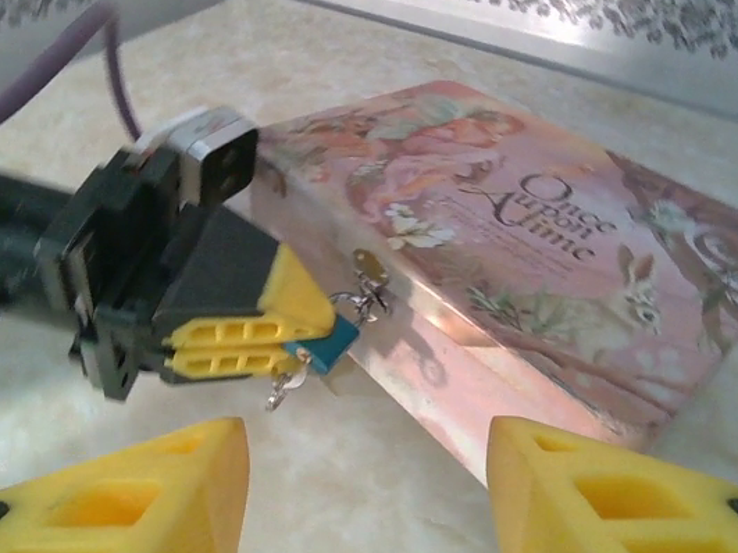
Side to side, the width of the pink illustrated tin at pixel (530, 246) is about 22.5 centimetres.
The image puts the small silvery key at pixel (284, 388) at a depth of 23.7 centimetres.
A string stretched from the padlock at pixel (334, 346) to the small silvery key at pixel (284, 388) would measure 3.3 centimetres.
